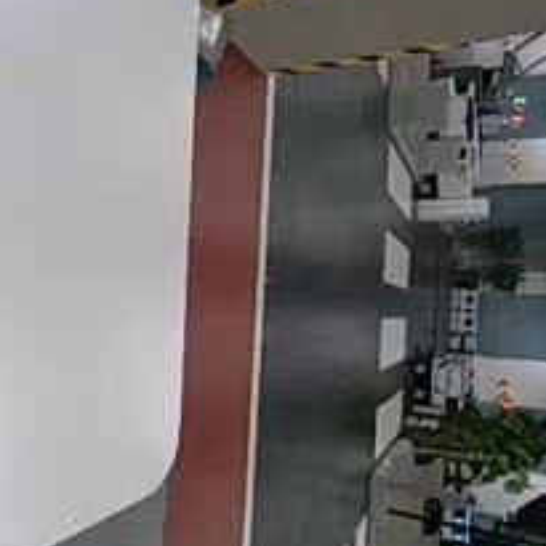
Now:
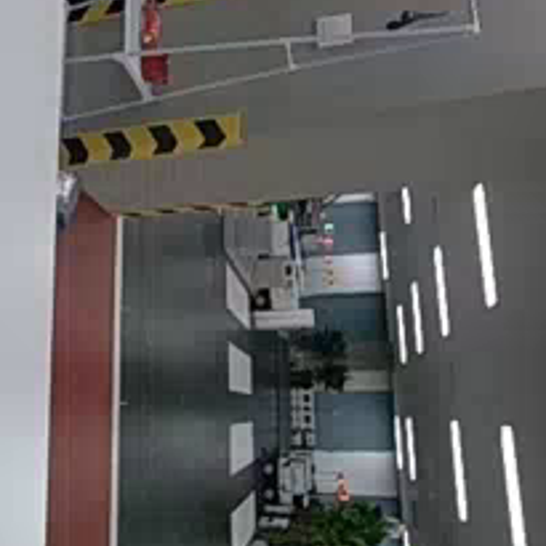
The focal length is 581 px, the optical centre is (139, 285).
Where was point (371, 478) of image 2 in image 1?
[540, 389]
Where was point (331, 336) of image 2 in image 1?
[505, 234]
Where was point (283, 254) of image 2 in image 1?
[458, 134]
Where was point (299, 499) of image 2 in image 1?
[453, 402]
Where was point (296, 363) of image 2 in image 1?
[460, 261]
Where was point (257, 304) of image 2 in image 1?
[420, 192]
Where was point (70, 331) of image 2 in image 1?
[214, 199]
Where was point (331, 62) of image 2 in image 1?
out of view
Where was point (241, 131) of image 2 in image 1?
out of view
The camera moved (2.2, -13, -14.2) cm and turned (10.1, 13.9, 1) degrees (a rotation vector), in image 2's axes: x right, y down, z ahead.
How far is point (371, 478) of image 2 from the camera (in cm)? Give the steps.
In image 1: (540, 389)
Lens distortion: small
Without the rotation = (540, 389) rotated by (-10.1, -13.9, -1) degrees = (373, 474)
Disparity in y = 474 − 478 = -4 px, too small to triangulate
Depth ≈ 1218.5 cm
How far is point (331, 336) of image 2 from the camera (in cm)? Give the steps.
In image 1: (505, 234)
Lens distortion: small
Without the rotation = (505, 234) rotated by (-10.1, -13.9, -1) degrees = (331, 333)
Disparity in y = 333 − 336 = -3 px, too small to triangulate
Depth ≈ 1257.8 cm
